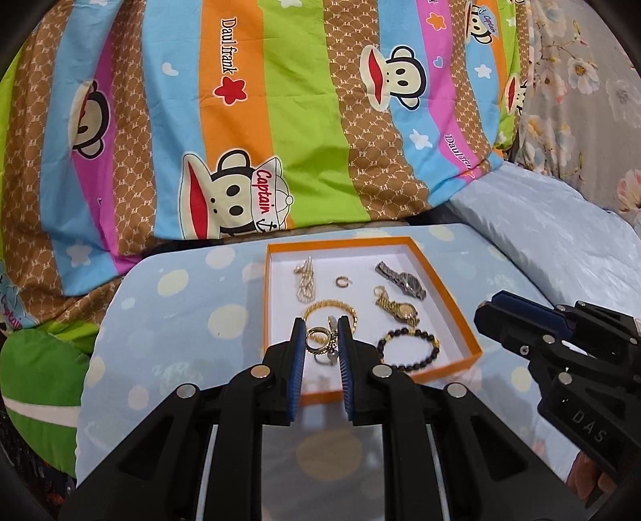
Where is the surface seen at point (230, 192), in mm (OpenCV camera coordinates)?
(-159, -119, 405)

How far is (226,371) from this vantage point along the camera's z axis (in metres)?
0.216

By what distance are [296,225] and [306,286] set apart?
0.584 feet

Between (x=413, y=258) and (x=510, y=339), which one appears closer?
(x=510, y=339)

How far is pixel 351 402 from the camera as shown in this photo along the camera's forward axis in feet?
0.229

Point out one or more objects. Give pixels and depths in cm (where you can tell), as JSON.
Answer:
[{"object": "pale blue pillow", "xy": [541, 241]}, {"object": "silver watch", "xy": [402, 279], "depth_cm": 30.1}, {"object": "gold chain bracelet", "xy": [315, 307]}, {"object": "gold watch", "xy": [400, 307], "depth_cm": 26.6}, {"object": "small ring", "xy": [342, 281]}, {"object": "dark beaded bracelet", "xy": [408, 349]}]

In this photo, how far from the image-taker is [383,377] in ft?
0.243

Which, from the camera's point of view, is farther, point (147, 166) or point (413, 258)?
point (147, 166)

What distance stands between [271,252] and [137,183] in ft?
1.120

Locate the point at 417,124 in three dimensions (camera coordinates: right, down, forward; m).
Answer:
(0.245, -0.342, 0.519)

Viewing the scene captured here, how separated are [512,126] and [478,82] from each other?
11.68 inches

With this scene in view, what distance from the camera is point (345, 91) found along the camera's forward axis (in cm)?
44.0

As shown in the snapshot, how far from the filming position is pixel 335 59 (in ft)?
1.376

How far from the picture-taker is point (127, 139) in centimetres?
35.6

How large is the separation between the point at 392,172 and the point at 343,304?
33.3 centimetres

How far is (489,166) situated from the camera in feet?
1.972

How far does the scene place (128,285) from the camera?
11.71 inches

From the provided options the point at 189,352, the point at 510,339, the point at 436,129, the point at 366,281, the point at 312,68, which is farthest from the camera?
the point at 436,129
